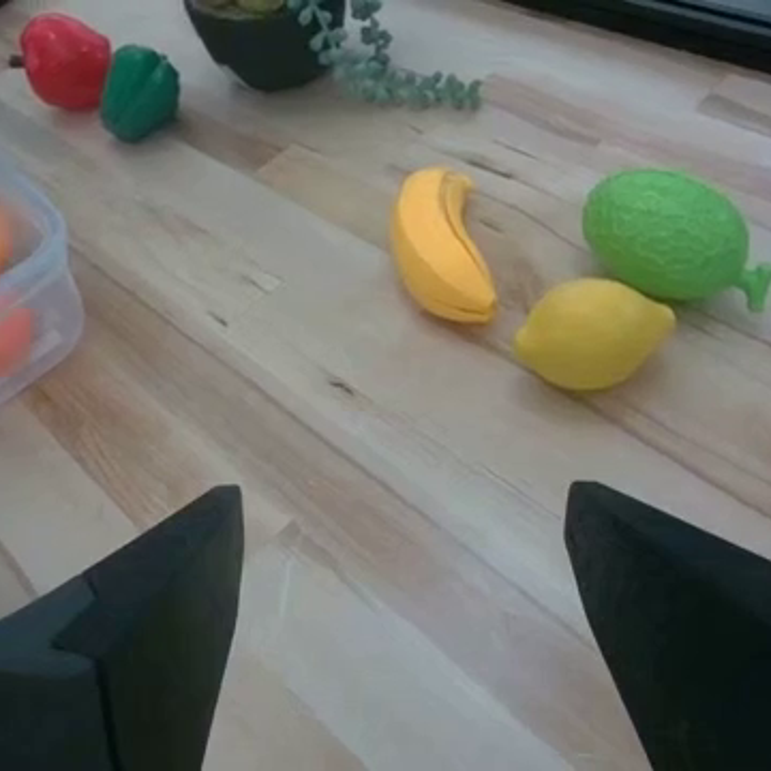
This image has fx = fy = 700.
[request] Which horizontal direction in the camera image points from the lime-green fruit at (664, 225) toward the banana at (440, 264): right or left?
[reply] left
[request] Which side edge of the image is the lime-green fruit at (664, 225) not nearer to than the banana, right or left?
[reply] left
[request] To slide the lemon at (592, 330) away from the centre of the photo, which side of it should you push on, left or right?
[reply] left
[request] If the image is split into two equal columns numbered 0 and 1 from the left, which holds the lemon, column 0 or column 1?
[reply] column 1
